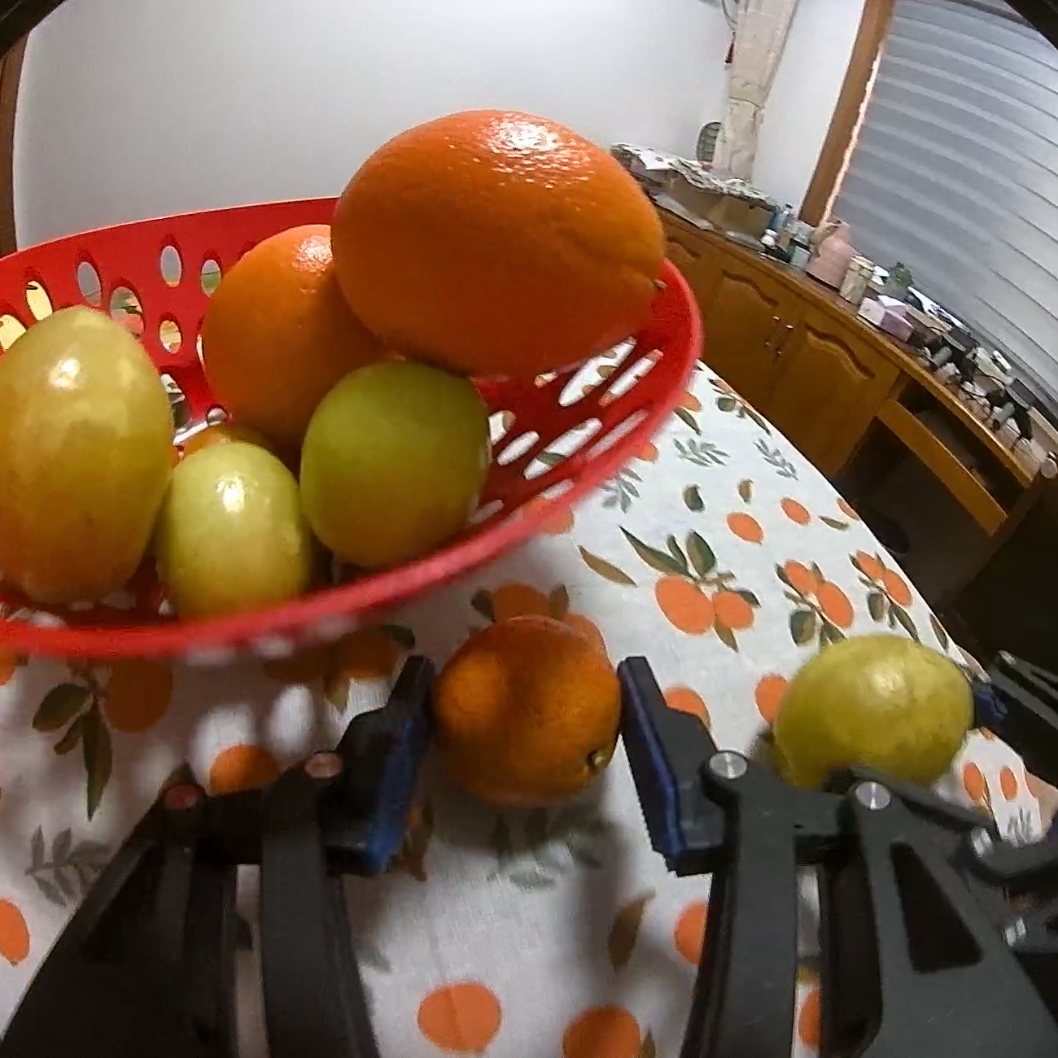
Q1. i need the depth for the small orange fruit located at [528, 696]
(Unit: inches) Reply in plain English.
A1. As far as I can tell, the small orange fruit located at [528, 696] is 3.8 inches from the camera.

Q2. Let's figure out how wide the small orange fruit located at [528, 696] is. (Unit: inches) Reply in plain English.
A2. From the image, the width of the small orange fruit located at [528, 696] is estimated at 1.6 inches.

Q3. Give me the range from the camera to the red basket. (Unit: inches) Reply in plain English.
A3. Measured from the camera, the red basket is 6.6 inches away.

